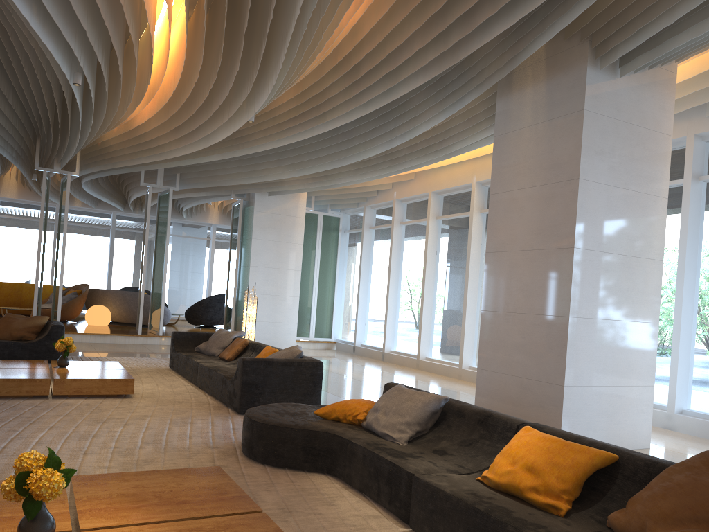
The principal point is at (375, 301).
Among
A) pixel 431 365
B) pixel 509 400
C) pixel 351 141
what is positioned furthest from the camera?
pixel 431 365

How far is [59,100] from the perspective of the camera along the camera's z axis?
893 centimetres

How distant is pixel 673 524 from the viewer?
96.4 inches

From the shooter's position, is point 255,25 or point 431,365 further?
point 431,365

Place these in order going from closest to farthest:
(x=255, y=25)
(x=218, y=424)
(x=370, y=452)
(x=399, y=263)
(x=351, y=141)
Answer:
(x=370, y=452) → (x=218, y=424) → (x=255, y=25) → (x=351, y=141) → (x=399, y=263)

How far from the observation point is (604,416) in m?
5.79

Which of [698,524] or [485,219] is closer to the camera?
[698,524]

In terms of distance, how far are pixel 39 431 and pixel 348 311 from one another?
34.9 ft

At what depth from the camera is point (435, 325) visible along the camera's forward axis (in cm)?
1200

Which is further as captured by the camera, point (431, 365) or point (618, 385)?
point (431, 365)

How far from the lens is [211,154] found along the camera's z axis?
10617 mm

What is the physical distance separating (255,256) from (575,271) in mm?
9594

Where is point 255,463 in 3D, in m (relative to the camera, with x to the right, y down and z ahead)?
(-0.88, 1.19, 4.49)

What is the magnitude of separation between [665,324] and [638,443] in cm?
221

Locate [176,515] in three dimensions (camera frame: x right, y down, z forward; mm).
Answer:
(-902, 965, 2776)

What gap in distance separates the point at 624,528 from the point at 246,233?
12.7 metres

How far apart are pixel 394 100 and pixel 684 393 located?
513 centimetres

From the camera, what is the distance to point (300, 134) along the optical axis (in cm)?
883

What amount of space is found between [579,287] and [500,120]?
2.11 meters

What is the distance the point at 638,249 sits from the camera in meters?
5.95

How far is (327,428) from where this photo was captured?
173 inches

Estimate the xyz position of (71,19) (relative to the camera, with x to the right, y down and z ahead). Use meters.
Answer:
(-3.02, -2.80, 6.09)

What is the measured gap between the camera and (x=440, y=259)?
12007mm
